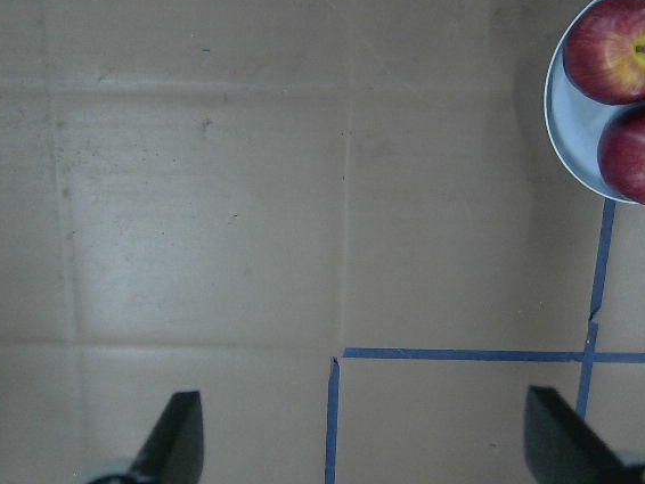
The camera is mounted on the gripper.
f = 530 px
fingertip plane to the plate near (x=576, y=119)	288 millimeters.
required lateral move for the apple near (x=623, y=46)	Right.
offset from gripper axis to the plate	Right 199 millimeters; up 108 millimeters.
